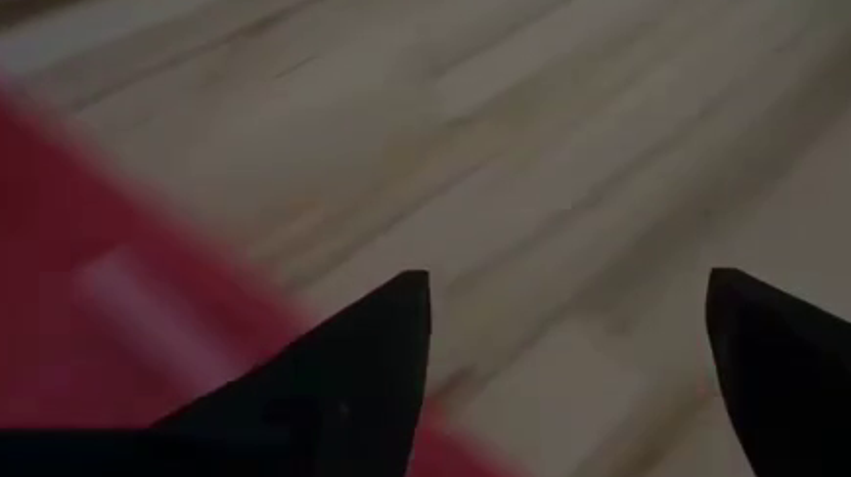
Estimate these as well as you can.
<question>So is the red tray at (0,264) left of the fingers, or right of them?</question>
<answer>left</answer>
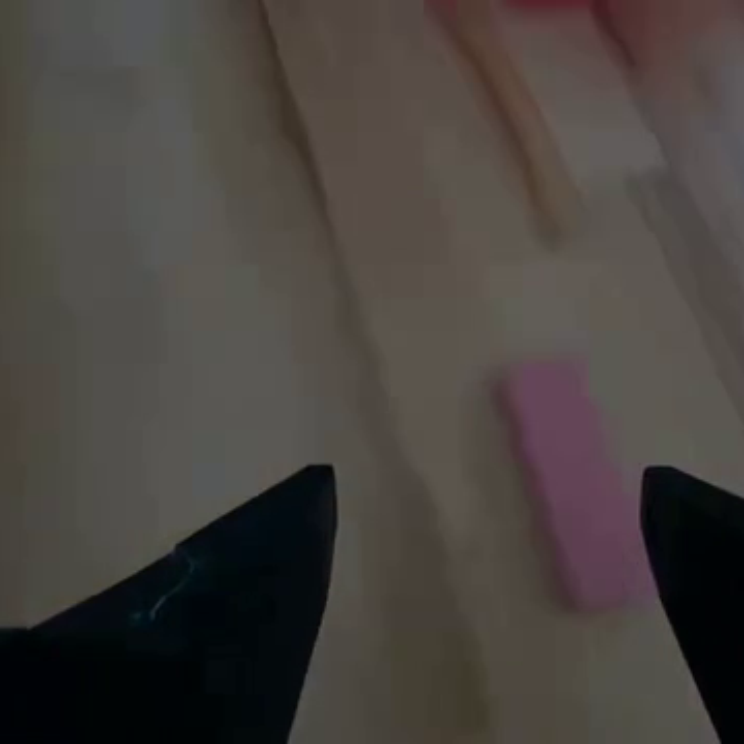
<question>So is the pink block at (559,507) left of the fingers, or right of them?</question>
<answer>right</answer>
